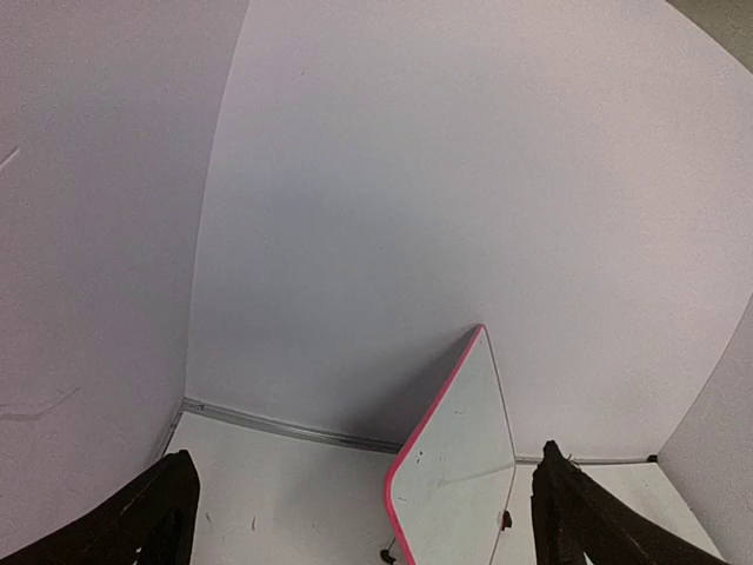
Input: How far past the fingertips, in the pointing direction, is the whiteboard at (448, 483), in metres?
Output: 0.19 metres
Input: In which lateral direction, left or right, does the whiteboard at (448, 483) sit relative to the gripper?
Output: right
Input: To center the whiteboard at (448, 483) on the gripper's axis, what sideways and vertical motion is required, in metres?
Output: 0.09 metres to the right, 0.27 metres down
